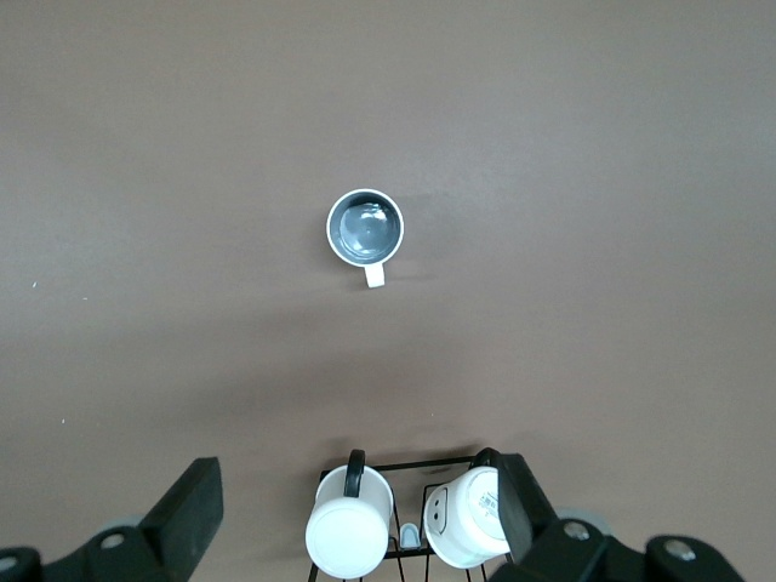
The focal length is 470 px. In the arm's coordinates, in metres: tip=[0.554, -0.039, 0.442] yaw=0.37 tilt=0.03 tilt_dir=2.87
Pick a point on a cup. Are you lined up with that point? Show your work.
Cup: at (366, 228)
Spot straight below the gripper: (386, 305)
Error right in the picture ≈ -0.023 m
Error up in the picture ≈ 0.097 m
Picture right, in the arm's axes = (cos(yaw), sin(yaw)) = (cos(0.37), sin(0.37)) = (0.932, 0.362)
Picture up, in the arm's axes = (-sin(yaw), cos(yaw)) = (-0.362, 0.932)
Move = error right × picture right + error up × picture up = -0.023 × (0.932, 0.362) + 0.097 × (-0.362, 0.932) = (-0.057, 0.082) m
Target = tip + move = (0.554, -0.039) + (-0.057, 0.082) = (0.497, 0.043) m
Length of the move = √((-0.057)² + 0.082²) = 0.100 m
Lined up (within 0.02 m)? 0.100 ≥ 0.02, so no
